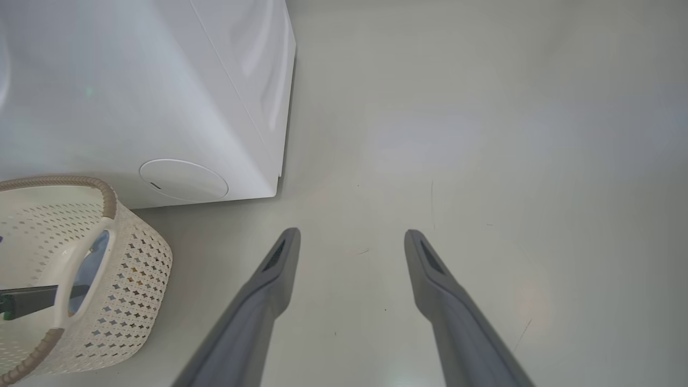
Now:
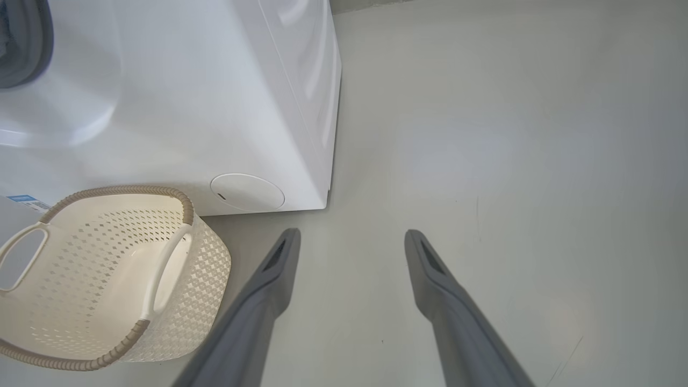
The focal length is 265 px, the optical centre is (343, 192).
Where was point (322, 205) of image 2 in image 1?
[271, 193]
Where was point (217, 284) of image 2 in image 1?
[155, 283]
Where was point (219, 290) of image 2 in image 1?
[158, 290]
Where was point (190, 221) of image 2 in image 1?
[112, 215]
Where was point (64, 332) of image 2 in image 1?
out of view
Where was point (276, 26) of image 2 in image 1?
out of view
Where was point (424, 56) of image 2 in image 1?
[382, 37]
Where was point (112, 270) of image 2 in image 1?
[39, 272]
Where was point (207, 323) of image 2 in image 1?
[145, 327]
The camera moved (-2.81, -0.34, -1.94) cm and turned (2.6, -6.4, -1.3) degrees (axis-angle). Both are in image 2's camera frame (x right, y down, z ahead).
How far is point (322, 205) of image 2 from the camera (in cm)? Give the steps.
Same point in image 1: (271, 193)
Lens distortion: small
Without the rotation = (271, 193) rotated by (-2.6, 6.4, 1.3) degrees = (302, 204)
Disparity in x = 302 - 322 = -20 px
Pixels from centre = 302 - 343 = -41 px
Depth = (focal length · move right - pixels from centre · move ahead) / disparity = (265 · (-2.81) - (-41) · (-1.94)) / (-20) = (-744.65 - 79.54) / (-20) = -824.19 / (-20) = 41.2 cm
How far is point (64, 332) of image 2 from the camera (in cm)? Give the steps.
Same point in image 1: out of view, so can't triangulate
Depth by eye ≈ 37.7 cm
